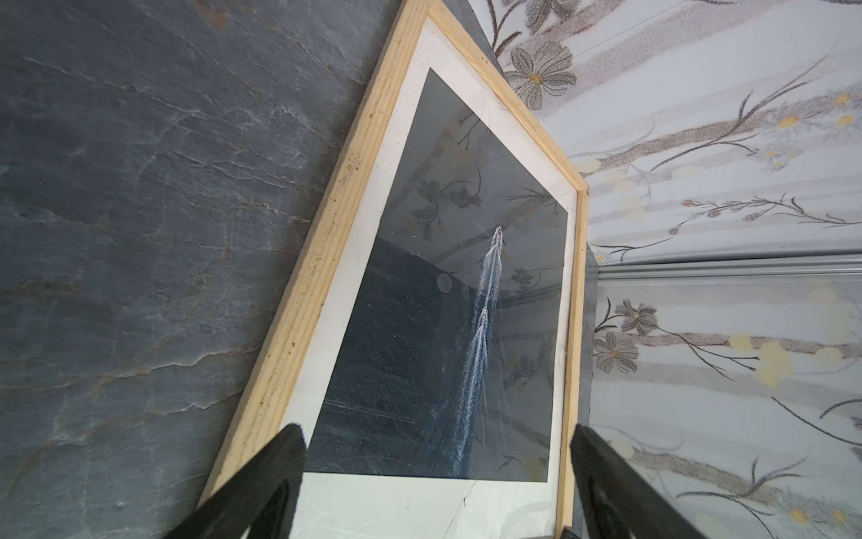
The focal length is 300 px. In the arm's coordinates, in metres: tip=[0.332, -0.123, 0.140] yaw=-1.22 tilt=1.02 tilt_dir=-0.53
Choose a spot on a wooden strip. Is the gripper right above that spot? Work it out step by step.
Wooden strip: at (256, 423)
Where the gripper would land: (270, 379)
Offset right in the image ≈ -0.006 m
Offset up in the image ≈ -0.021 m
Image right, in the arm's axes = (cos(yaw), sin(yaw)) = (cos(-1.22), sin(-1.22)) = (0.344, -0.939)
Image up, in the arm's axes = (-sin(yaw), cos(yaw)) = (0.939, 0.344)
Move = offset right × image right + offset up × image up = -0.006 × (0.344, -0.939) + (-0.021) × (0.939, 0.344) = (-0.022, -0.002) m
Target = tip + move = (0.332, -0.123) + (-0.022, -0.002) = (0.310, -0.125) m
Distance to move = √((-0.022)² + (-0.002)²) = 0.022 m
Lined up (within 0.02 m)? 0.022 ≥ 0.02, so no
